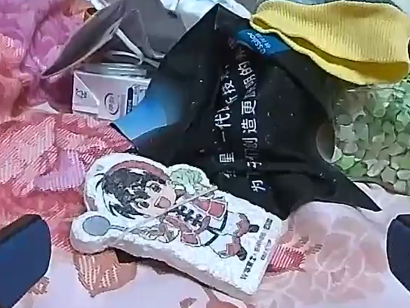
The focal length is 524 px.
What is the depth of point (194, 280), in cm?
22.7
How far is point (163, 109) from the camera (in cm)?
30.4
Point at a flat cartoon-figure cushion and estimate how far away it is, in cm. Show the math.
Position in the image: (174, 228)
Edge pixels: (83, 192), (274, 249)
Span in pixels = √((274 − 83)² + (249 − 192)²) = 199 px
Physical span ≈ 9.5 cm
Distance = focal length × physical span / span in pixels = 524 × 9.5 / 199 = 25.0 cm
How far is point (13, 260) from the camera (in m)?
0.12
